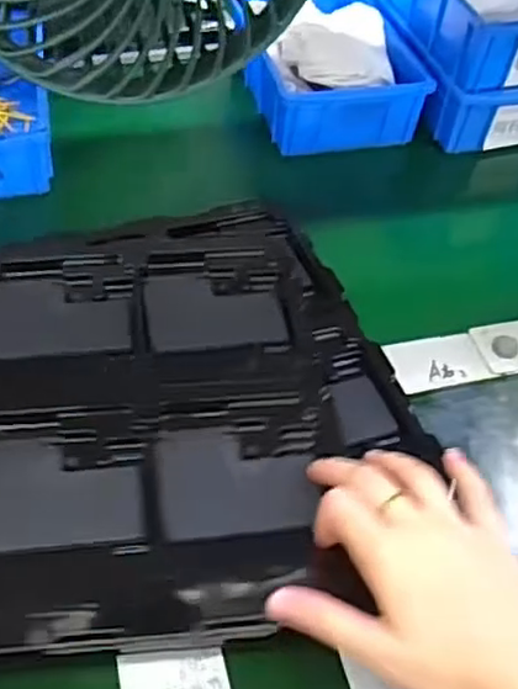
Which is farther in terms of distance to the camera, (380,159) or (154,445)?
(380,159)

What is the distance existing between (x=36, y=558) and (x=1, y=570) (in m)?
0.018

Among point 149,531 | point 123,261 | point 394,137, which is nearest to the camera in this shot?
point 149,531

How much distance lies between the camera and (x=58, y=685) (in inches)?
14.84

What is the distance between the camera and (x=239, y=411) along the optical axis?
46.9 centimetres

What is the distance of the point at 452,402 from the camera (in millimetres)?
516

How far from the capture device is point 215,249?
558mm

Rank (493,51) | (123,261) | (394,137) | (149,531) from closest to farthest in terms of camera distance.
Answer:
1. (149,531)
2. (123,261)
3. (493,51)
4. (394,137)

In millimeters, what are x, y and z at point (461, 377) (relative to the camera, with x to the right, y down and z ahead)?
(134, 21, 534)

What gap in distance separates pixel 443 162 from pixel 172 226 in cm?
28.8

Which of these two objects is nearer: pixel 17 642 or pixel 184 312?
pixel 17 642

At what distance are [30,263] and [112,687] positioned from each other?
0.938ft

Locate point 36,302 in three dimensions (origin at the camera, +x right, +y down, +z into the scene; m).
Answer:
(-0.150, -0.028, 0.511)

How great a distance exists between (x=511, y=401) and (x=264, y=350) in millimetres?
163

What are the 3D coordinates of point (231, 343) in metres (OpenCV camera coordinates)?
(-0.019, -0.001, 0.513)

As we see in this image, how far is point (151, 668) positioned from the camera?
15.27 inches

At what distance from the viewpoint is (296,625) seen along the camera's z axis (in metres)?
0.373

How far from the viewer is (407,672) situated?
35.1 centimetres

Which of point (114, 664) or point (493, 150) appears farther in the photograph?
point (493, 150)

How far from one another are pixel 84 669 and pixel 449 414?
0.881ft

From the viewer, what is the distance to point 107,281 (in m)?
0.528

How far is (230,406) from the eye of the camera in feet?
1.544

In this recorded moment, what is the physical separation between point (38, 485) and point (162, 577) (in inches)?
3.31
